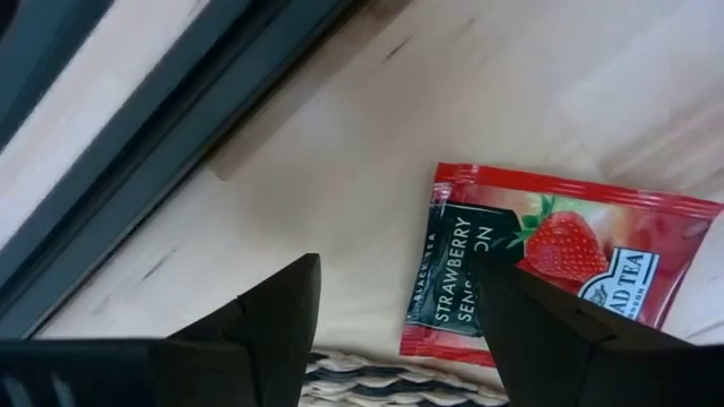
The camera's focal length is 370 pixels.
From where the picture was taken, the sachet at 554,266 is about 4.1 inches away.
The surface at 707,250 sits 4.1 inches from the camera.
From where the picture was taken, the surface at 649,378 is about 1.9 inches away.
The actual distance between the surface at 488,228 and the sachet at 554,266 is close to 0.9 inches.
From the lens, the surface at 162,218 is about 4.4 inches away.
The estimated distance from the surface at 412,26 to the surface at 162,218 is 3.6 inches.
The segment joining the surface at 707,250 and the surface at 198,200 has a length of 5.9 inches.
The actual distance between the surface at 649,378 and the surface at 517,94 is close to 2.7 inches.
